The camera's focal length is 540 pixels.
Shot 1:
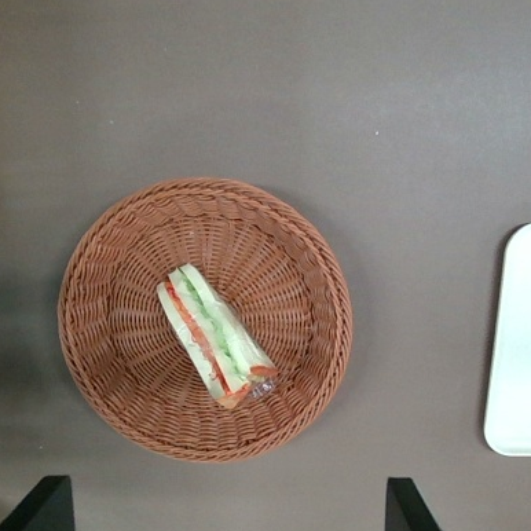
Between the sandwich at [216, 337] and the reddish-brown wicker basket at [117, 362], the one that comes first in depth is the sandwich.
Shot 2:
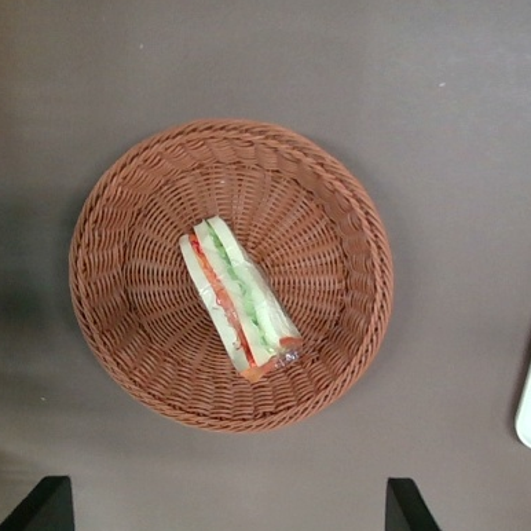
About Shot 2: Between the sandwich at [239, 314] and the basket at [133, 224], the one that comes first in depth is the sandwich.
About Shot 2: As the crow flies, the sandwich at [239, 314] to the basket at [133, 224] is 6.0 inches.
